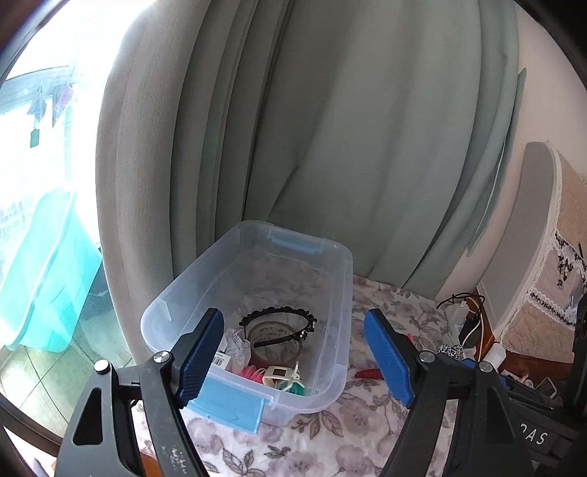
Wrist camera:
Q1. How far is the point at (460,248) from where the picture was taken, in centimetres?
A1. 46

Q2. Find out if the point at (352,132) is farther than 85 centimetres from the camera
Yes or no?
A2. no

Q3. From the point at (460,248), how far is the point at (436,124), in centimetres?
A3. 32

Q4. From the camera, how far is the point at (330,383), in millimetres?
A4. 170

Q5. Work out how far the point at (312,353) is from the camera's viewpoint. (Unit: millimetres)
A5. 359

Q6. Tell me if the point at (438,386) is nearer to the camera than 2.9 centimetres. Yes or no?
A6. no

